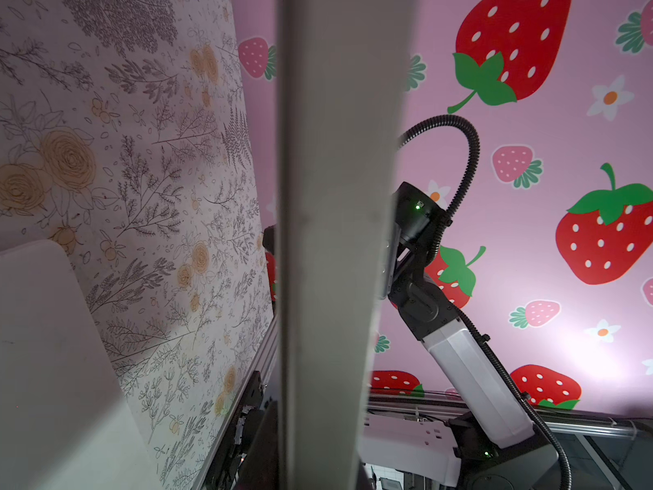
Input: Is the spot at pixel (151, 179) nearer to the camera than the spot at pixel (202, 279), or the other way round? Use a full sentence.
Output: Depth-wise, of the spot at pixel (202, 279) and the spot at pixel (151, 179), the nearer is the spot at pixel (151, 179).
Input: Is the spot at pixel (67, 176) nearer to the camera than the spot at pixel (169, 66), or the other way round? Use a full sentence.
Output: Depth-wise, of the spot at pixel (169, 66) and the spot at pixel (67, 176), the nearer is the spot at pixel (67, 176).
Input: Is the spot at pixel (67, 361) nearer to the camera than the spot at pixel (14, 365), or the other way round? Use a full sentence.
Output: Depth-wise, of the spot at pixel (14, 365) and the spot at pixel (67, 361), the nearer is the spot at pixel (14, 365).
